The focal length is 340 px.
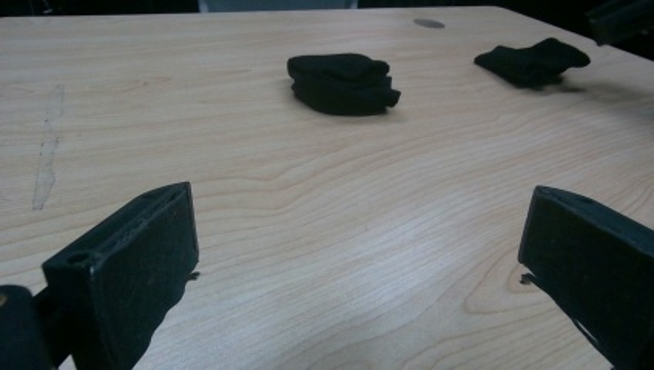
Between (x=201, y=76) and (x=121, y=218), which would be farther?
(x=201, y=76)

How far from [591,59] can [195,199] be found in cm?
55.4

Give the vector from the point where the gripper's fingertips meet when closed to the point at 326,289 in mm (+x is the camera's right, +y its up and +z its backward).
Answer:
(-10, -41, -42)

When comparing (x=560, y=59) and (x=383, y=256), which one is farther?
(x=560, y=59)

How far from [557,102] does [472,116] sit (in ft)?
0.382

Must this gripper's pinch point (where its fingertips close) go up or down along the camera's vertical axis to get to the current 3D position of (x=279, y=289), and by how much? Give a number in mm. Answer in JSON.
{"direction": "down", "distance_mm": 40}

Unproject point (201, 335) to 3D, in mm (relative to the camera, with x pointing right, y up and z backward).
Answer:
(-51, -60, -134)

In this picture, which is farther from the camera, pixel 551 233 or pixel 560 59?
pixel 560 59

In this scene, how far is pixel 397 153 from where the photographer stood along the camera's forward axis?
0.244 meters

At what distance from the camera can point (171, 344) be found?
130 mm

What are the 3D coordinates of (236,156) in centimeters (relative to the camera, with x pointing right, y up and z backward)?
(-6.0, 1.9, -22.3)

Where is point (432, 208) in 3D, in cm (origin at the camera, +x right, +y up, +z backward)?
(6.4, -1.4, -20.2)

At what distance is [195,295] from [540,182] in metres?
0.231

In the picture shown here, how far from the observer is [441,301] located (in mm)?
156

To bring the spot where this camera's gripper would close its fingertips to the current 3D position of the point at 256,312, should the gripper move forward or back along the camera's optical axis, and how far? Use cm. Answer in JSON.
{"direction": "forward", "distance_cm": 3.0}

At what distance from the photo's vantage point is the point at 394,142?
0.833 ft

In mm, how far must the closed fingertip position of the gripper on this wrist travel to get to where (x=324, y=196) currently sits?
89

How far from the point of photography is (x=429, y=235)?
0.186 meters

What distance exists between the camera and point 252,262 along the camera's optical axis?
16.2 cm

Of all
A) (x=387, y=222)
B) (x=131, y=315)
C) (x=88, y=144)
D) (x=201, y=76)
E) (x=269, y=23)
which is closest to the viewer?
(x=131, y=315)

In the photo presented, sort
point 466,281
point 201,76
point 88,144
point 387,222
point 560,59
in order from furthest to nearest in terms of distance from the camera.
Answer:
point 560,59, point 201,76, point 88,144, point 387,222, point 466,281

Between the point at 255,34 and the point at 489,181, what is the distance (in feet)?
1.060

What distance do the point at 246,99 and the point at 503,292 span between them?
232 mm

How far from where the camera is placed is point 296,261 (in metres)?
0.165

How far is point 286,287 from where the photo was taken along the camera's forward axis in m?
0.154

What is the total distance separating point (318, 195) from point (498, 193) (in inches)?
4.72

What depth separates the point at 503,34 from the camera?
0.517 meters
